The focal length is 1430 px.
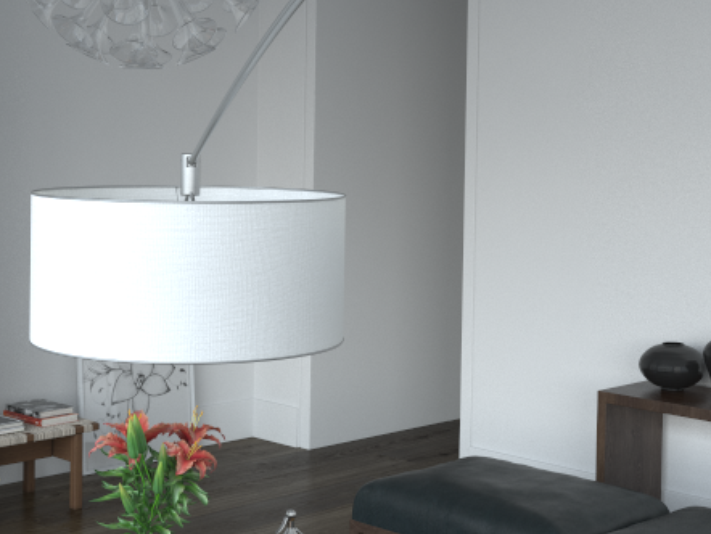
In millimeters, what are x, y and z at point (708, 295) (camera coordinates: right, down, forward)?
(1314, 103, 5319)

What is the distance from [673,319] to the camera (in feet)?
17.8

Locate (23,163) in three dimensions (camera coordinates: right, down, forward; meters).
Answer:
(-1.43, -0.45, 6.12)

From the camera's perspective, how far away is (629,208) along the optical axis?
218 inches

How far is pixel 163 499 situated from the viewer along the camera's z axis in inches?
119

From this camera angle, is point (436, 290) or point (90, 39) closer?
point (90, 39)

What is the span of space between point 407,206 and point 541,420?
5.68 ft

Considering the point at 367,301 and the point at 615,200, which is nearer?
the point at 615,200

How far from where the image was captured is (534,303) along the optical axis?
19.3 ft

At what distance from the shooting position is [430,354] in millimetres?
7496

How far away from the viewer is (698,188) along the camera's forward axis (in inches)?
209

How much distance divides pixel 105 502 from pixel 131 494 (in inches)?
116

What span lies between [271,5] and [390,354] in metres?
1.85

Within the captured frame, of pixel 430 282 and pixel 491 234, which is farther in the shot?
pixel 430 282

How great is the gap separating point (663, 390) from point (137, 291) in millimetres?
3737

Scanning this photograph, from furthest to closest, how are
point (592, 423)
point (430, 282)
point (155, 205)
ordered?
1. point (430, 282)
2. point (592, 423)
3. point (155, 205)

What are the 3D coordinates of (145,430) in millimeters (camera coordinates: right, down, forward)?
(-446, 345, 3064)

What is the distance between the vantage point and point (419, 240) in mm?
7362

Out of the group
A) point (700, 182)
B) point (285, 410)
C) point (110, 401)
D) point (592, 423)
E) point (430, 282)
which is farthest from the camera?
point (430, 282)

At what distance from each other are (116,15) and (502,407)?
361 cm

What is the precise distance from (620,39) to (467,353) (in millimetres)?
1523

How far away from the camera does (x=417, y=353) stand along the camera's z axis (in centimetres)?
742

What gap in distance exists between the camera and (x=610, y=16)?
5540mm
